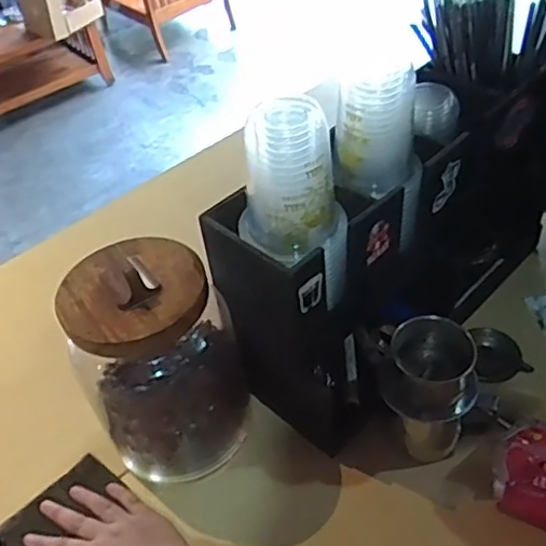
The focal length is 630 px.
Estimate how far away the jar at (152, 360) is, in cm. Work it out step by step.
Endpoints: (108, 244), (200, 478)
True size: about 23.7 cm
Size in pixels = sqrt((200 - 108)^2 + (478 - 244)^2) = 251 px
Depth = focal length * true size / size in pixels = 630 * 23.7 / 251 = 59.5 cm
